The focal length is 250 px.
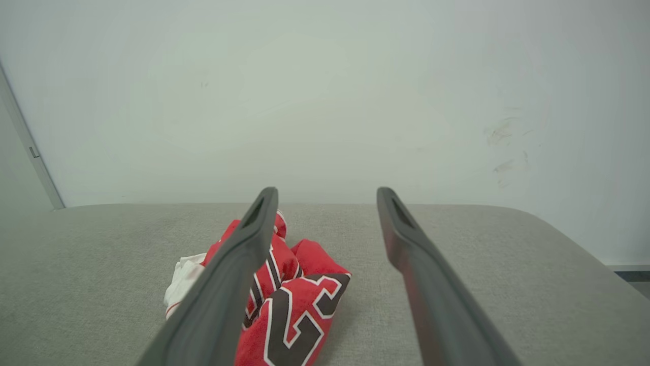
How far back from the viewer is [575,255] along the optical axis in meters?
0.341

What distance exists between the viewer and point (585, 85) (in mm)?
540

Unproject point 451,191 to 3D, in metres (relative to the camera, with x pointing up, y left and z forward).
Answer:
(-0.029, -0.346, 0.663)

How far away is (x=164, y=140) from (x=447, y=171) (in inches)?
31.28

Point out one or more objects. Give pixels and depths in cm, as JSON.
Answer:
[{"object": "garment", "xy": [299, 284], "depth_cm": 21.2}]

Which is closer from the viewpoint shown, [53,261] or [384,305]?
[384,305]

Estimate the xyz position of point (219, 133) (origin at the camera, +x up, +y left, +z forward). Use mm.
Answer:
(129, 287, 686)

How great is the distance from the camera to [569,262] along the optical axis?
326 millimetres

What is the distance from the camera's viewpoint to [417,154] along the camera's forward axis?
25.24 inches

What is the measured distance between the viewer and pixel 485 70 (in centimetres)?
55.8

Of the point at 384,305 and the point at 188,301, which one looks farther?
the point at 384,305

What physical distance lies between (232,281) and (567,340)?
333 millimetres

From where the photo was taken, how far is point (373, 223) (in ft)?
1.411

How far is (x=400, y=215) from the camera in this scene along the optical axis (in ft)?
0.295

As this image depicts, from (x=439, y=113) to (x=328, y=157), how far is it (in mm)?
296

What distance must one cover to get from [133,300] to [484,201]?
765 millimetres

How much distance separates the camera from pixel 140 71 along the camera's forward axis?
0.653m
